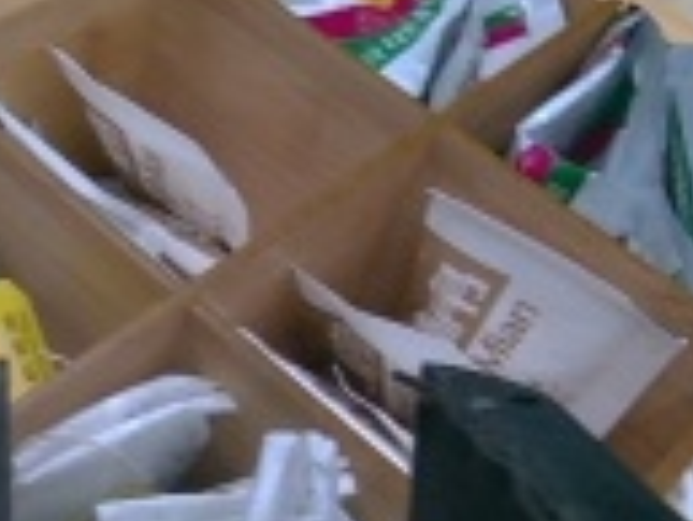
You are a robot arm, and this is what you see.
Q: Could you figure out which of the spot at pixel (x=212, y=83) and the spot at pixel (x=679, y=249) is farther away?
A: spot at pixel (x=212, y=83)
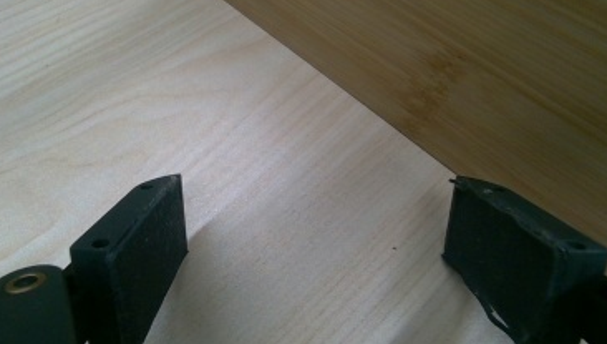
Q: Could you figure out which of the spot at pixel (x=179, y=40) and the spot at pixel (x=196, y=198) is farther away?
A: spot at pixel (x=179, y=40)
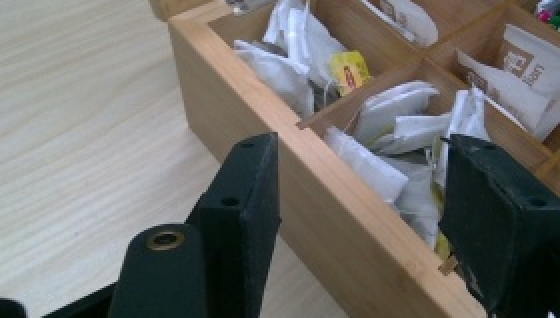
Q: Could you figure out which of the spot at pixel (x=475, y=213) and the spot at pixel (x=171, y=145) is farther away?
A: spot at pixel (x=171, y=145)
